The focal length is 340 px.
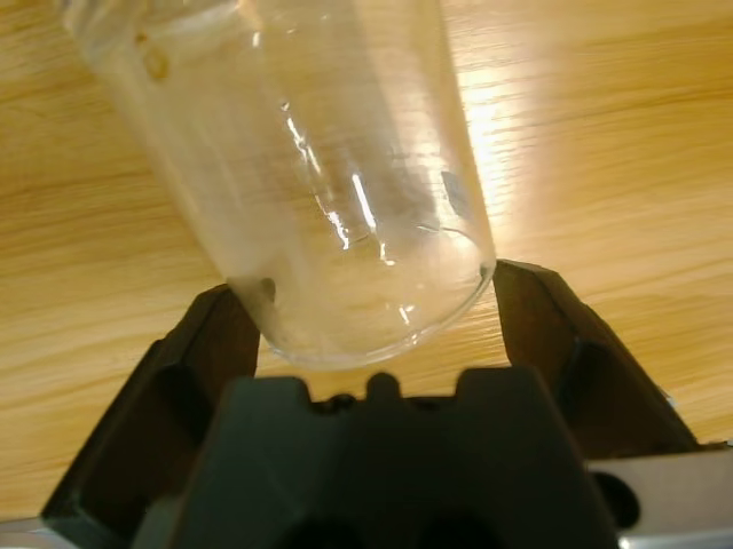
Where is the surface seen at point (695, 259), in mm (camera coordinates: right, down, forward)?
(156, -18, 162)

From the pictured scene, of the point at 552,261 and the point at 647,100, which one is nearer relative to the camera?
the point at 647,100

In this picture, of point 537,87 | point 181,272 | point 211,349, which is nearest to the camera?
point 211,349

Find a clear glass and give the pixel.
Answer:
[308,172]

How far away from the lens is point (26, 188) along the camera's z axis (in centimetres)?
10.8

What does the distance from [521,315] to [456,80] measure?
2.95 inches

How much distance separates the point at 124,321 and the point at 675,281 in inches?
10.18

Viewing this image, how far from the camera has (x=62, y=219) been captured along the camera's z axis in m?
0.12

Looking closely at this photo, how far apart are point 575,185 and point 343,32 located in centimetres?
9.9

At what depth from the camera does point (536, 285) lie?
0.305 feet

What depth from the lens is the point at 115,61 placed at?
0.298 feet

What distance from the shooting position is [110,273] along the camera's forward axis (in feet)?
0.42

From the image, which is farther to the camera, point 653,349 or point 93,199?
point 653,349

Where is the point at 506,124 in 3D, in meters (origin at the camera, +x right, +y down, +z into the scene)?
(0.045, -0.059, 0.115)

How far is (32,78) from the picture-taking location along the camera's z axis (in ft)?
0.30

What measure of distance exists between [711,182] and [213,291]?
0.649ft

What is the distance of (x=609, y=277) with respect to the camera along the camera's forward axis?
0.532 feet

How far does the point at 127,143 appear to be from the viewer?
0.343 ft
